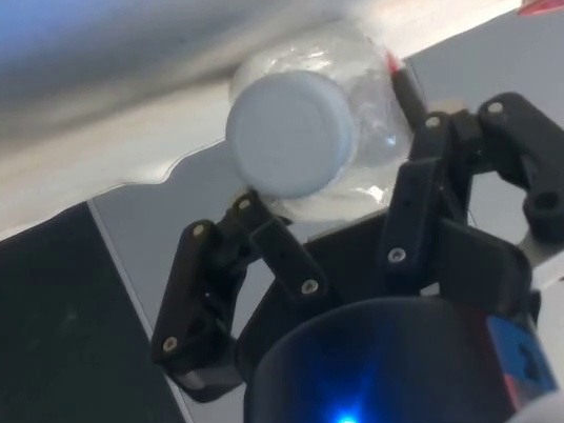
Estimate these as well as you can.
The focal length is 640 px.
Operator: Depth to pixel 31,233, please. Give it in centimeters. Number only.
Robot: 126.7
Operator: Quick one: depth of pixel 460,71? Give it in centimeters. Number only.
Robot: 132.6
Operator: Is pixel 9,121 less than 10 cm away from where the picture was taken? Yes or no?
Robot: No
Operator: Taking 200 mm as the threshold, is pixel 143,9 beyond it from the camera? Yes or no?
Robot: No
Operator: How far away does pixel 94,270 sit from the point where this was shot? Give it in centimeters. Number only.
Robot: 140.7
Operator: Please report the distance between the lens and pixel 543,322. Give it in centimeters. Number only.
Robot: 135.3
